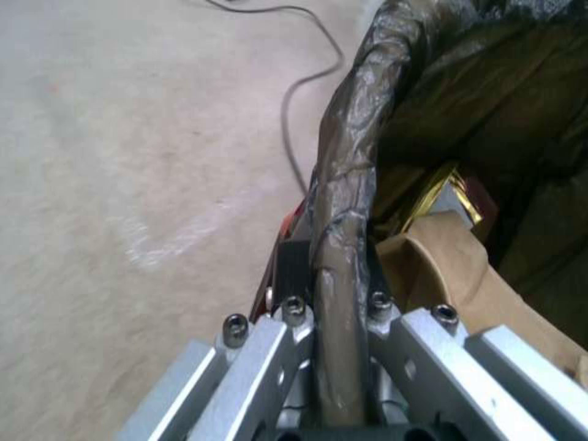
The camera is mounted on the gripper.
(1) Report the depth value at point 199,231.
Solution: 520 mm
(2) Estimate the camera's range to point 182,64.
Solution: 792 mm
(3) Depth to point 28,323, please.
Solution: 404 mm
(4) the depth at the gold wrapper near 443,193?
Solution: 205 mm
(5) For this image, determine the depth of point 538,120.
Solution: 181 mm
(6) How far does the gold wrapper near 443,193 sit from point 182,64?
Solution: 770 mm
